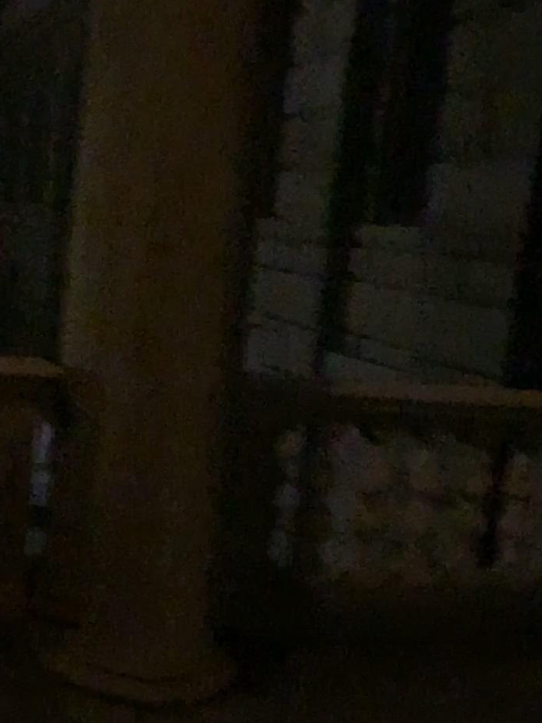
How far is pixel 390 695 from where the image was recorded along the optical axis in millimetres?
4224

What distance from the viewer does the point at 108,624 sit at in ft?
12.4

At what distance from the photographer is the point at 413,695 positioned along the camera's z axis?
4244 mm

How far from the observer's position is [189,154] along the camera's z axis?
3.60 metres

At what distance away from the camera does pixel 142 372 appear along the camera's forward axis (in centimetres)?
366

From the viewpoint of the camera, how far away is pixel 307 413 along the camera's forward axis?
458 centimetres

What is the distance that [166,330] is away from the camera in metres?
3.62
